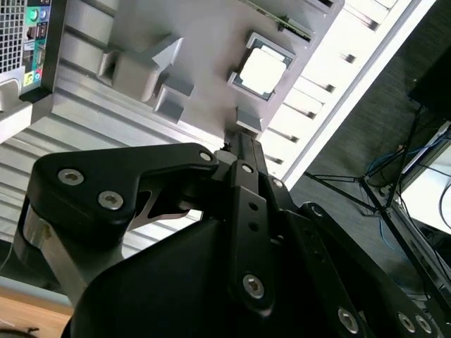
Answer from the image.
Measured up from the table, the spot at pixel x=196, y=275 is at 30cm.
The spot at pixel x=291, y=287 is 30cm above the table.
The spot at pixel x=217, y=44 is 0cm above the table.
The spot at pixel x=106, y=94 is 0cm above the table.
